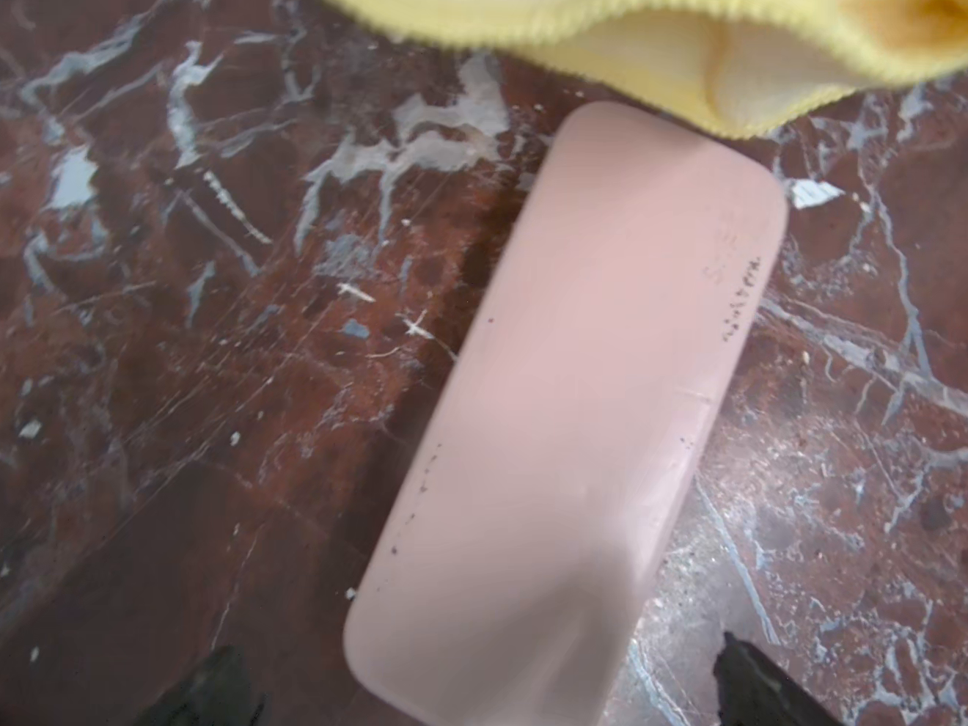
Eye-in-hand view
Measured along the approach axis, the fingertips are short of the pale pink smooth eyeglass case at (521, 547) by 3.3 centimetres.
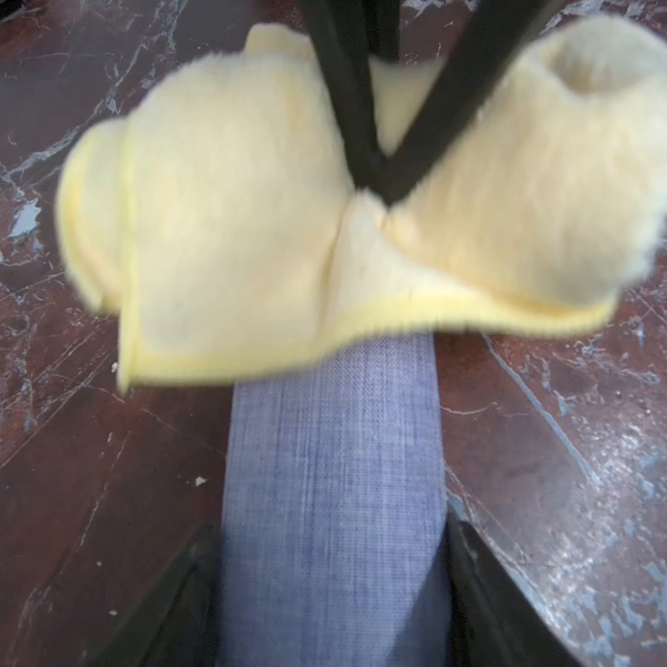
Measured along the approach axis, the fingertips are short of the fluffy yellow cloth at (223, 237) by 4.5 centimetres.
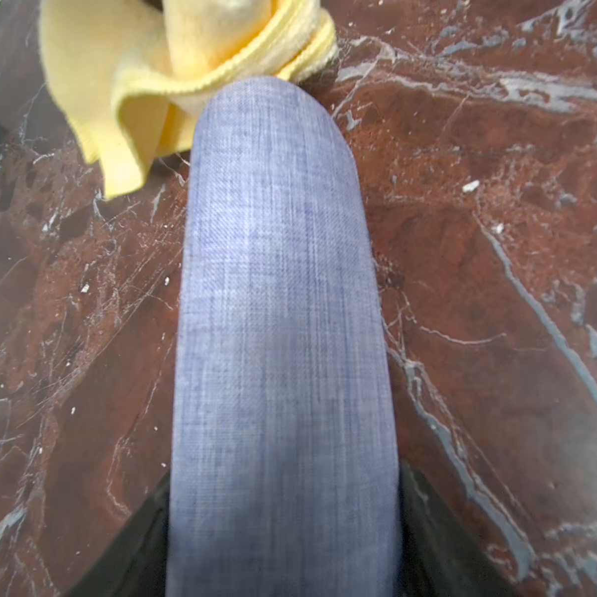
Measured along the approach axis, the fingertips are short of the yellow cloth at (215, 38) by 8.6 centimetres.
